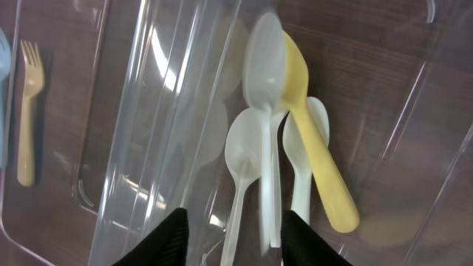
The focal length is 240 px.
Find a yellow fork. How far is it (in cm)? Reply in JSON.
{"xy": [33, 63], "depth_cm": 25.2}
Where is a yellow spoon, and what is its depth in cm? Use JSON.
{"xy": [337, 200], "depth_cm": 17.3}
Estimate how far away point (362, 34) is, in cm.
17.1
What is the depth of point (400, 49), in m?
0.17
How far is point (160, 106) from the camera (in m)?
0.22
